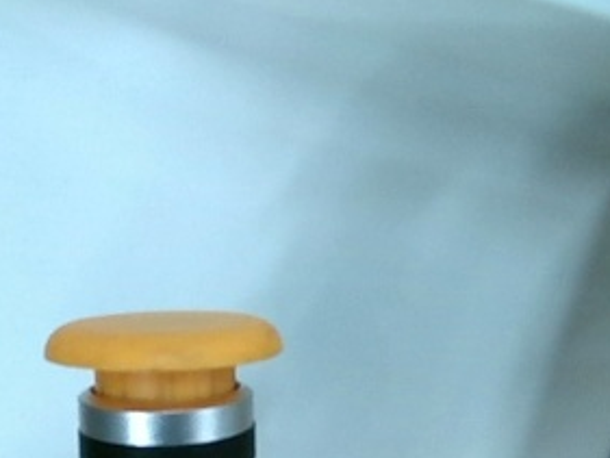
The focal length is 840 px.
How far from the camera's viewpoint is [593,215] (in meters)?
0.243

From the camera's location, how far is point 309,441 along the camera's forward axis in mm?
259

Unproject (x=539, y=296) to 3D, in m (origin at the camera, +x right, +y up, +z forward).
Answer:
(0.068, -0.020, 0.253)

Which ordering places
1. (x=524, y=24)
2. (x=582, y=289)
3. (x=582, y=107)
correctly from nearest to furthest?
(x=524, y=24) → (x=582, y=107) → (x=582, y=289)

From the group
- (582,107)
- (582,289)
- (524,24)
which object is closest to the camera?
(524,24)

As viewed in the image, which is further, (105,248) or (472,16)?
(105,248)

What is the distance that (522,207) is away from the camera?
0.253 m

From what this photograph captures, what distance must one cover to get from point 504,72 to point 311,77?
5.3 cm

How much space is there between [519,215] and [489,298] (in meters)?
0.026

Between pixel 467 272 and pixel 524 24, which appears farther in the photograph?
pixel 467 272

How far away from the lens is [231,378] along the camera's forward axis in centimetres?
14.3

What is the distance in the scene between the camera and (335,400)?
0.259 m

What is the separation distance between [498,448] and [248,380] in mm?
79

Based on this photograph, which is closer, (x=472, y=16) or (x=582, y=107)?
(x=472, y=16)

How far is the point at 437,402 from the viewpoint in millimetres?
261

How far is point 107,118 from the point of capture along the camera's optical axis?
9.68 inches

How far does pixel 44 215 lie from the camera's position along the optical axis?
0.802 ft

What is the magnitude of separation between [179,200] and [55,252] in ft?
0.131

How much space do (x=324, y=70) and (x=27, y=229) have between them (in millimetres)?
97

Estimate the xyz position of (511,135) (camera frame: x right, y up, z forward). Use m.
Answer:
(0.057, 0.025, 0.245)

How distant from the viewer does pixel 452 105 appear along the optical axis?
0.800 ft

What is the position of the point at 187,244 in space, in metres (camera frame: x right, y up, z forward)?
(-0.035, -0.005, 0.250)

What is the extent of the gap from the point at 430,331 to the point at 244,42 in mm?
102
